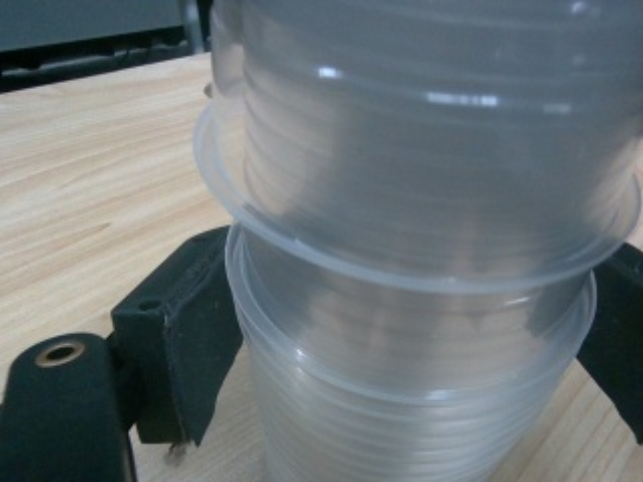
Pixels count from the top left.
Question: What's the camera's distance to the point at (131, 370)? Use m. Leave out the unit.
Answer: 0.069

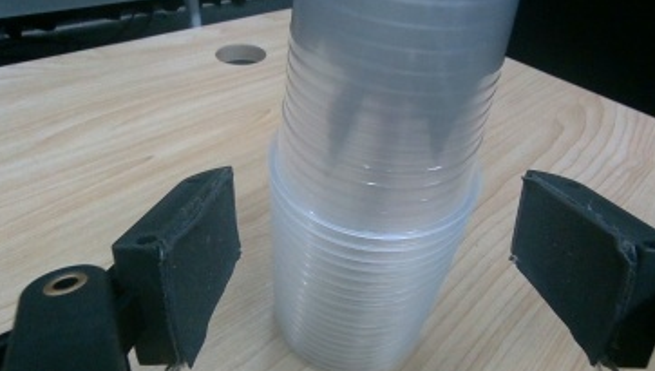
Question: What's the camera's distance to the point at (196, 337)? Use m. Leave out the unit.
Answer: 0.079

